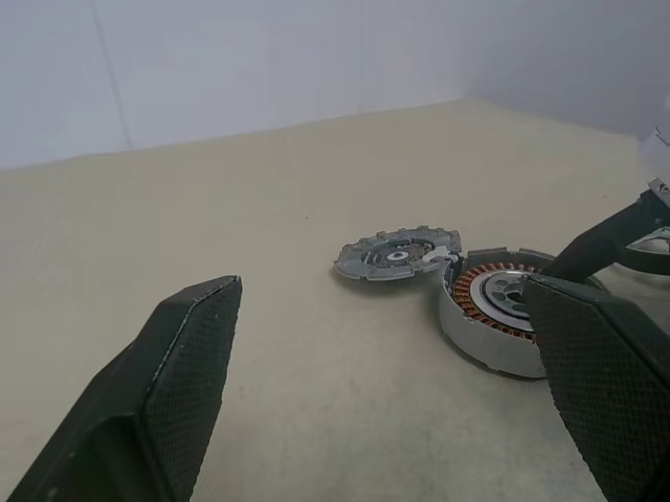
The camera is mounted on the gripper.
For the log: distance between the surface at <599, 301> and the surface at <383, 401>? Report lengths in inches.
Answer:
About 5.2 inches.
For the log: distance between the surface at <424, 218> and the surface at <357, 18>? Report lengths in inches.
Answer:
About 19.3 inches.
For the log: distance between the surface at <581, 290> and the surface at <303, 228>? Report lengths in inches.
Answer:
About 10.6 inches.
